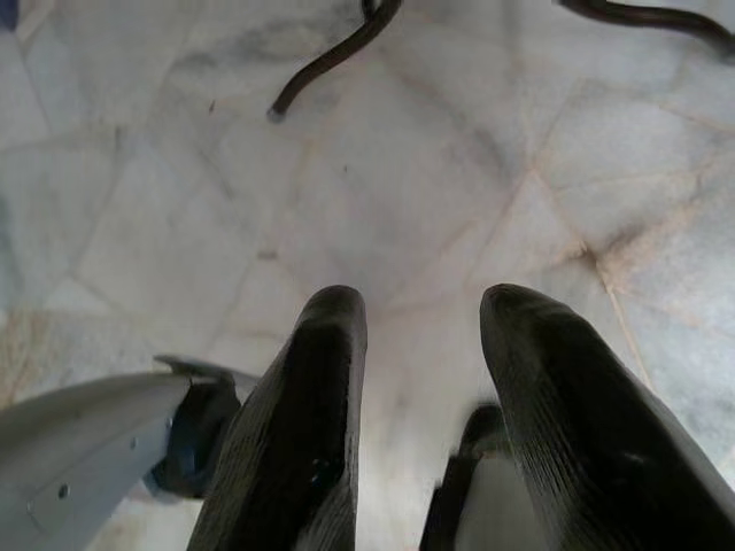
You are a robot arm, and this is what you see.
the spot at [592, 178] distance from viewpoint - 62.4 cm.
the spot at [391, 409] camera range - 66.3 cm.
camera range to the spot at [593, 273] - 61.1 cm.
true distance the spot at [391, 409] to the spot at [592, 178] - 42.2 cm.
